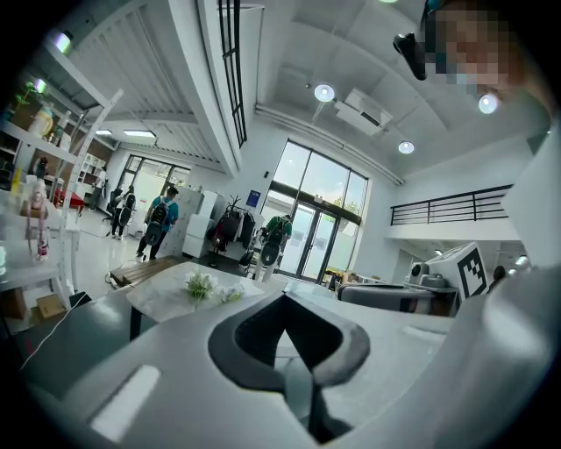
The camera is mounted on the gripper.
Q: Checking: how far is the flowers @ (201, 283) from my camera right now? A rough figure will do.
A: I'd say 53 centimeters.
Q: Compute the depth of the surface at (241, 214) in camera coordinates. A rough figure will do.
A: About 328 centimeters from the camera.
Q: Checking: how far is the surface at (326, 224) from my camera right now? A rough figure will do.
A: It's about 427 centimeters away.
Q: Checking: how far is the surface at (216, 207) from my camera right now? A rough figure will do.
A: The surface at (216, 207) sits about 322 centimeters away.
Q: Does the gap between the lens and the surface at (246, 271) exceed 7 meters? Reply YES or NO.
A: NO
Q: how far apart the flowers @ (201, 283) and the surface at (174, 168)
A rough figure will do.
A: Around 478 centimeters.
